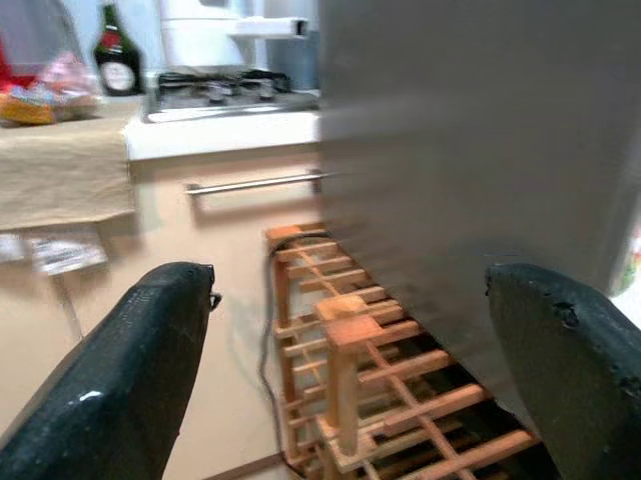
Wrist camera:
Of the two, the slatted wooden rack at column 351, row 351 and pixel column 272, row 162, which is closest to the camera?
slatted wooden rack at column 351, row 351

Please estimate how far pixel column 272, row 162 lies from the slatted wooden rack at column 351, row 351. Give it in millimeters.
296

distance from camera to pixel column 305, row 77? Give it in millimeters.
915

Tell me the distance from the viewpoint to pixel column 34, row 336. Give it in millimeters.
557

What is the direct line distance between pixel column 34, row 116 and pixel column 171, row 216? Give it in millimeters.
205

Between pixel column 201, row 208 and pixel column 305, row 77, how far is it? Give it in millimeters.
489

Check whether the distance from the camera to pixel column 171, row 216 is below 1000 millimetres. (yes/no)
Yes

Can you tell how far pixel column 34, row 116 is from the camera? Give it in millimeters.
512

